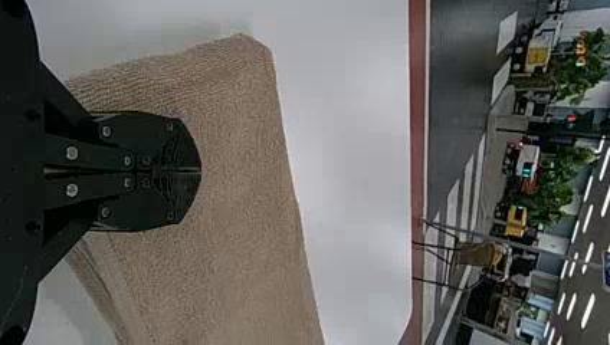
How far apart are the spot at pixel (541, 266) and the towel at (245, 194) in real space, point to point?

That's roughly 1077.6 cm.

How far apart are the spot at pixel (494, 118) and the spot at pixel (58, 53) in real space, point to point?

That's roughly 692.6 cm.

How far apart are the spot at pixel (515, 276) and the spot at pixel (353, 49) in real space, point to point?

That's roughly 955.4 cm.

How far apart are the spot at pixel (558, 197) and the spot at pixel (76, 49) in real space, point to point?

That's roughly 1053.9 cm.

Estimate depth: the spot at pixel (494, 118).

The spot at pixel (494, 118) sits about 591.2 cm away.

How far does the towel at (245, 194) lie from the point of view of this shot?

I'd say 23.9 cm.

